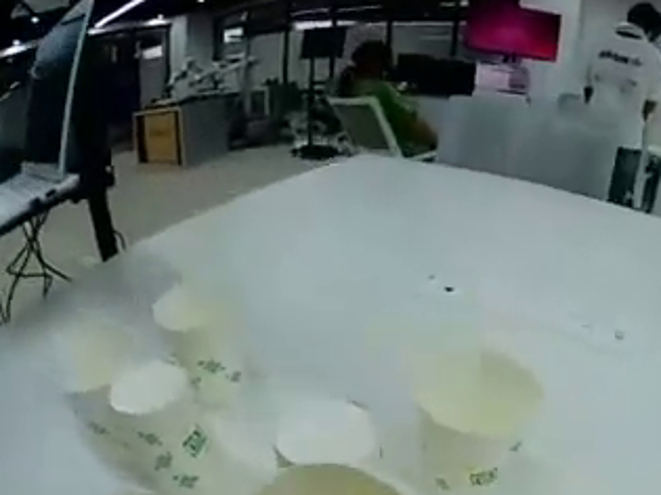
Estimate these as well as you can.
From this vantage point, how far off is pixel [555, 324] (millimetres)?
424 millimetres.

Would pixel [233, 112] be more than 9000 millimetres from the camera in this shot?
No.

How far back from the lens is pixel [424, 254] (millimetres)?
594 millimetres.

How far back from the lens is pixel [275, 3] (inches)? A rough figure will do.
212 inches.

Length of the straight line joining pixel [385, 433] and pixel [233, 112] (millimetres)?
5135 millimetres.

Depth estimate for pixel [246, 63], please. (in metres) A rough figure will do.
5.03 metres.

